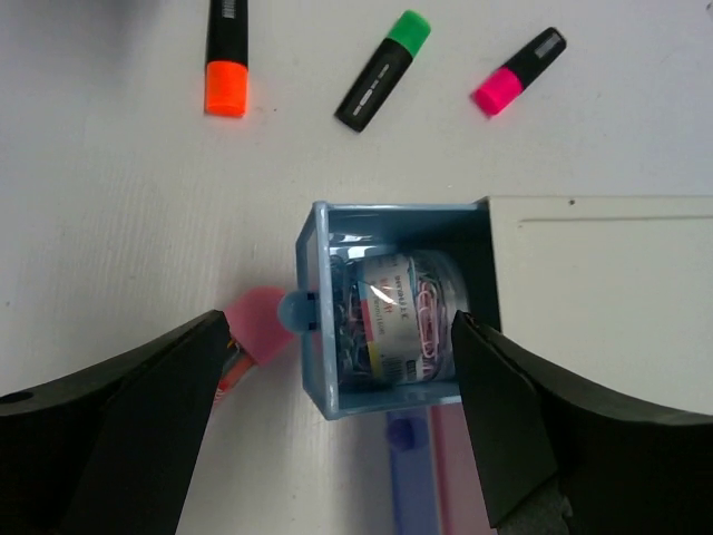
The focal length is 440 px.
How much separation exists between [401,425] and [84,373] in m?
0.208

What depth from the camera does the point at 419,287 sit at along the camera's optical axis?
0.174 m

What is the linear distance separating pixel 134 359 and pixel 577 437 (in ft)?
0.301

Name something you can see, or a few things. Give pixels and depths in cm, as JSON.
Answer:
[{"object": "paper clip container", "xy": [407, 312], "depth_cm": 17.0}]

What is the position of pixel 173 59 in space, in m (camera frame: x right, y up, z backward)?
(-0.128, 0.149, -0.300)

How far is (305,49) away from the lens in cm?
32.6

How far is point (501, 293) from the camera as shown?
0.521 ft

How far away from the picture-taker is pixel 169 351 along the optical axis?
10.7 cm

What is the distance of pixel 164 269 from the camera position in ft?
0.923

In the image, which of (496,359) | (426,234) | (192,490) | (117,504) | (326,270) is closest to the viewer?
(117,504)

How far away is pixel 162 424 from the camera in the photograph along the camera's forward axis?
10.3cm

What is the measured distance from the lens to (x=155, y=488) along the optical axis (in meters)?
0.100

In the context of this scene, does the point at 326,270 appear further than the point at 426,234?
No

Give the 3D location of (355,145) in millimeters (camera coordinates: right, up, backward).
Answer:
(-1, 96, -325)

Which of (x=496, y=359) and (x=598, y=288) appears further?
(x=598, y=288)

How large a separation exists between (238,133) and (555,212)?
0.223 meters

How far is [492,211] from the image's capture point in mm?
162

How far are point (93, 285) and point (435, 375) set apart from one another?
220 mm
